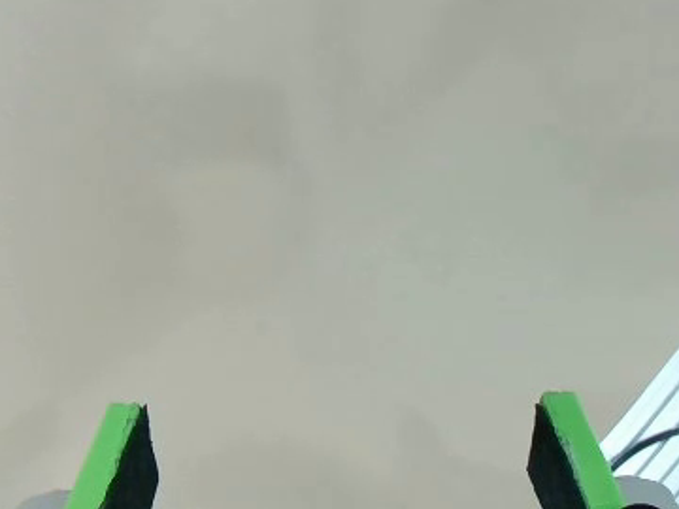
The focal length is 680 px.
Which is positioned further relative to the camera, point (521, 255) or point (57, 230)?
point (521, 255)

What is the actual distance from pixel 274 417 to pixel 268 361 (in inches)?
1.17

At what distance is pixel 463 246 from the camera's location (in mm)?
325

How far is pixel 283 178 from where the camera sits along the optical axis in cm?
30.6

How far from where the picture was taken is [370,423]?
0.335 metres

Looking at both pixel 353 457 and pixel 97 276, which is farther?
pixel 353 457

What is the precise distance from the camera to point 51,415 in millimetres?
310

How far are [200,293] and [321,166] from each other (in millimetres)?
80

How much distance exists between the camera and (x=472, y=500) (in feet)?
1.159

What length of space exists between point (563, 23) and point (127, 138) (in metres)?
0.215

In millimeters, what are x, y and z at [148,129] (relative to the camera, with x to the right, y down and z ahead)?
(-85, -55, 292)

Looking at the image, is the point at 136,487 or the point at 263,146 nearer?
the point at 136,487

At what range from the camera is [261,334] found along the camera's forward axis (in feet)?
1.043

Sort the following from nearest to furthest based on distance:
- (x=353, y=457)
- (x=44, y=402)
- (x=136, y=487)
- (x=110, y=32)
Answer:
(x=136, y=487), (x=110, y=32), (x=44, y=402), (x=353, y=457)

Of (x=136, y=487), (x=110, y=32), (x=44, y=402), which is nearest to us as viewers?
(x=136, y=487)

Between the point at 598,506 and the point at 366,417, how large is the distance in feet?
0.776

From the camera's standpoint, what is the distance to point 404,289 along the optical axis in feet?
1.065

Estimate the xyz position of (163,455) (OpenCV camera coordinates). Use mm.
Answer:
(-87, 100, 322)

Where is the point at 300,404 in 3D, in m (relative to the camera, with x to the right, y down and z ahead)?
(-0.019, 0.073, 0.327)

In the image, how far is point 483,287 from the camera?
33.1 centimetres

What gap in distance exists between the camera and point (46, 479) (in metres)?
0.315

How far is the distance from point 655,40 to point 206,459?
1.031 ft

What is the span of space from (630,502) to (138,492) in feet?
0.303
